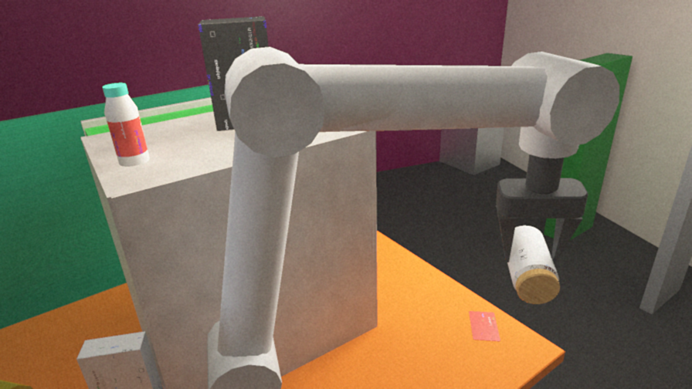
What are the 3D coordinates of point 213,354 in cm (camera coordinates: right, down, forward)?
(-18.2, 22.0, 62.9)

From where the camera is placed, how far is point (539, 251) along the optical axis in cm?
70.5

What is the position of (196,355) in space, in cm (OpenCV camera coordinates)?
(-24.2, 26.1, 74.2)

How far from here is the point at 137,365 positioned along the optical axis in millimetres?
721

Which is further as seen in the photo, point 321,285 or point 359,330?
point 359,330

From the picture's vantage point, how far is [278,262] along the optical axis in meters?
0.567

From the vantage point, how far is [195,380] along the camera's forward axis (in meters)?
0.759

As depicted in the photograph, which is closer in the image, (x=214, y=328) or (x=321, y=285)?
(x=214, y=328)

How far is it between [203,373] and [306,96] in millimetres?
539

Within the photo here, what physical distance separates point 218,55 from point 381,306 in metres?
0.631

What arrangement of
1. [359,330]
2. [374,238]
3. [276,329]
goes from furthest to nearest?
[359,330]
[374,238]
[276,329]

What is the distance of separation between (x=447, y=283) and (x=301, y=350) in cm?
40.8

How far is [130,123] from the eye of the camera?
65.0cm

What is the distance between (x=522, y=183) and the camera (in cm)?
67.3

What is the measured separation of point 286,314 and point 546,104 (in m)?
0.547

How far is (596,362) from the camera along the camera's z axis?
74.32 inches

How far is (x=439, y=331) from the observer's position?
960 millimetres

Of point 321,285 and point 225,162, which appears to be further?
point 321,285

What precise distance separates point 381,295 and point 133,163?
62.8 centimetres

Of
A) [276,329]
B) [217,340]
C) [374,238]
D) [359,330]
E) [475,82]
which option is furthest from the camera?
[359,330]

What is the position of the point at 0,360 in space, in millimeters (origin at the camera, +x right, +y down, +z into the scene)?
(-708, 339, 936)

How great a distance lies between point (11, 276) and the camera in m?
1.068

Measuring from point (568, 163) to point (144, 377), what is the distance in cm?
238.4
